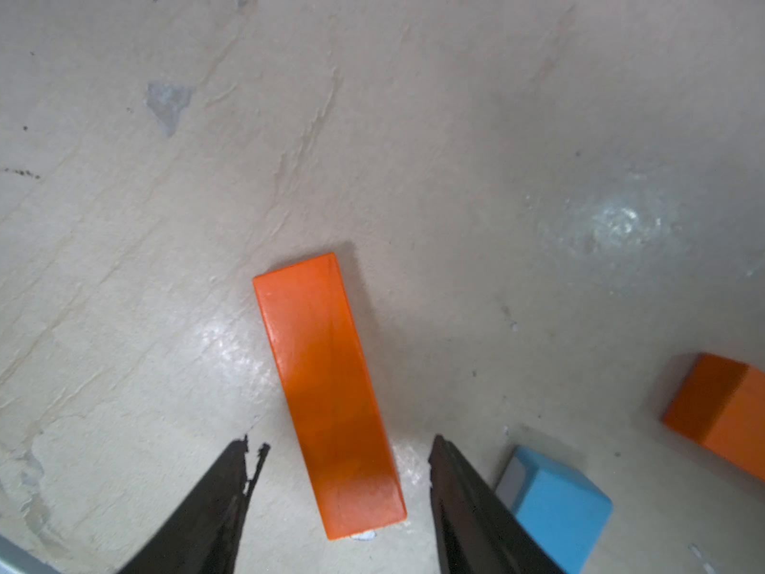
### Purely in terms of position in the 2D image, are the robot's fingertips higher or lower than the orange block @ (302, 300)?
In the 2D image, the robot's fingertips appear lower than the orange block @ (302, 300).

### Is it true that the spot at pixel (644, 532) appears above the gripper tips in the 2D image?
No.

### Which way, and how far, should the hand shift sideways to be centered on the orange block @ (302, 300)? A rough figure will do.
Lining my fingers up with the orange block @ (302, 300) takes a sideways move of 13 millimetres to the left.

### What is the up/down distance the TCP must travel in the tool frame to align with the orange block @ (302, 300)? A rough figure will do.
From the hand camera's perspective, the orange block @ (302, 300) is offset from the gripper centerline by 38 millimetres up.

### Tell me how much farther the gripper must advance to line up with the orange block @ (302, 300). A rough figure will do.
Depth-wise, along the approach, the orange block @ (302, 300) lies in front of the fingers by 28 millimetres.

